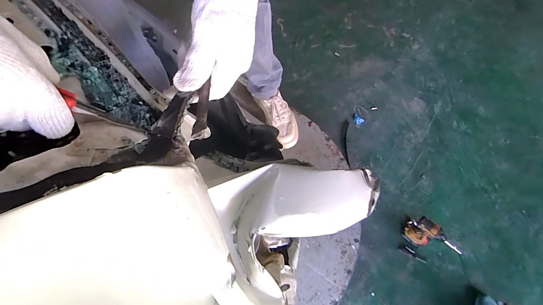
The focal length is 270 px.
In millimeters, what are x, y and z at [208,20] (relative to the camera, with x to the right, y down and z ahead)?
(-61, -128, 260)

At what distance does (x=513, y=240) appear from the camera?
4.558 ft

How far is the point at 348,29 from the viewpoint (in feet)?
6.973

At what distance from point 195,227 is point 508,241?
1.793 metres

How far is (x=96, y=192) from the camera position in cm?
18.9

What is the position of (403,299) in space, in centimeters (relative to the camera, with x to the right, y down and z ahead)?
(62.9, 69.9, 128.5)

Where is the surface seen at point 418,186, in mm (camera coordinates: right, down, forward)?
(844, 195, 1543)

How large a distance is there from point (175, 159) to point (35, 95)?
0.107 meters

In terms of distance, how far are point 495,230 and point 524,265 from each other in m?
0.184

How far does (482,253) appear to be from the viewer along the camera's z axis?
137.7 centimetres

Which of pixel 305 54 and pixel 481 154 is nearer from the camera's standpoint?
pixel 481 154

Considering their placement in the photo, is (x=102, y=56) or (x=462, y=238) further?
(x=462, y=238)

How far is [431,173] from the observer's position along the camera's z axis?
1.592 meters

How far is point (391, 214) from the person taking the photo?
1.470 metres

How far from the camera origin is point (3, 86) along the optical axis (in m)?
0.172

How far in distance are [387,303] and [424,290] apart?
0.198 meters

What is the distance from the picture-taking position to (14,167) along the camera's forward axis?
19.5 centimetres

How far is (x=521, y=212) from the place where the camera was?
1439mm

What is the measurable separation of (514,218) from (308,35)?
172.0cm

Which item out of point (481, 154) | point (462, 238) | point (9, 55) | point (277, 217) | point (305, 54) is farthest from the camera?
point (305, 54)

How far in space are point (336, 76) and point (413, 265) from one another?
4.240 feet

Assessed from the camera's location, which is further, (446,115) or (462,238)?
(446,115)

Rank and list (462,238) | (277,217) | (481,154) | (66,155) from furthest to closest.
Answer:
(481,154)
(462,238)
(277,217)
(66,155)
